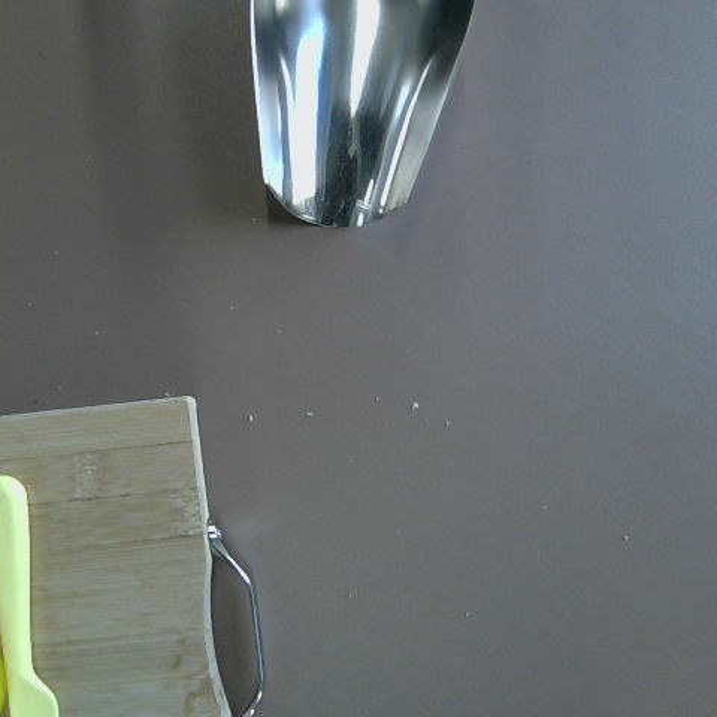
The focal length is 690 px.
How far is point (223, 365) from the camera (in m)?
0.342
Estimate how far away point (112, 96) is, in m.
0.340
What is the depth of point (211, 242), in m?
0.341
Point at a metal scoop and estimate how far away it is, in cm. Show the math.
Position in the image: (357, 105)
Opposite edges: (256, 113), (439, 113)
Span in pixels = 439 - 256 = 183 px
True span ~ 8.4 cm
Depth = focal length * true span / span in pixels = 690 * 8.4 / 183 = 31.7 cm
